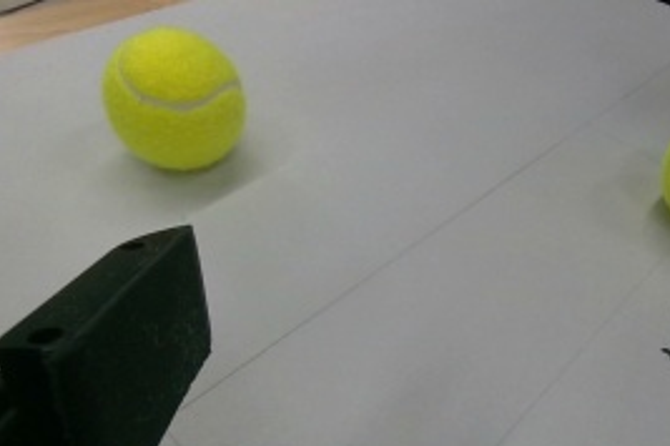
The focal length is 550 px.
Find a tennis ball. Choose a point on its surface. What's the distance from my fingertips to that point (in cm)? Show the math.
Where the fingertips would meet: pixel (432, 277), depth ~ 10.8 cm
Tennis ball: pixel (174, 101), depth ~ 24.4 cm
Forward = object depth - fingertip depth = 24.4 - 10.8 = 13.6 cm
Right of the fingertips ~ -11.0 cm
Down from the fingertips ~ -8.5 cm
Distance = sqrt(forward**2 + right**2 + down**2) = sqrt(13.6**2 + (-11.0)**2 + (-8.5)**2) = 19.4 cm
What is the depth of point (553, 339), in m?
0.233
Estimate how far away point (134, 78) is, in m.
0.240
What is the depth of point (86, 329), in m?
0.066
